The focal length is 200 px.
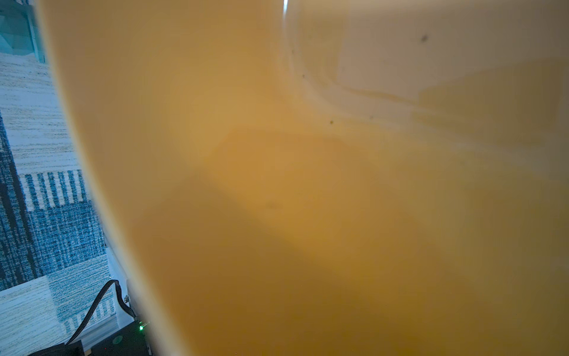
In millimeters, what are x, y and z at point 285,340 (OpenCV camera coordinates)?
(1, 42, 55)

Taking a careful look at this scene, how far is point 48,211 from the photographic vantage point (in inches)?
16.26

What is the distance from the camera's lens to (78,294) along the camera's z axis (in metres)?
0.49

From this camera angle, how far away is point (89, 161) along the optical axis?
6.6cm

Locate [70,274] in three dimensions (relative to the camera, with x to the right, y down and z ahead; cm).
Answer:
(-49.6, 21.6, 47.1)

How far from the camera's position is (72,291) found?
19.02 inches

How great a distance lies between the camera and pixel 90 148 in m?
0.07

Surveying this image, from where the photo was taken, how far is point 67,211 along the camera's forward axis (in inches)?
17.17

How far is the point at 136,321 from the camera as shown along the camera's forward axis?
10.55 inches

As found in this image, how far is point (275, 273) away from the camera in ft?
0.21

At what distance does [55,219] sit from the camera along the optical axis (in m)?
0.42

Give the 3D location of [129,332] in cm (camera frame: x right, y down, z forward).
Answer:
(-19.8, 19.2, 26.2)
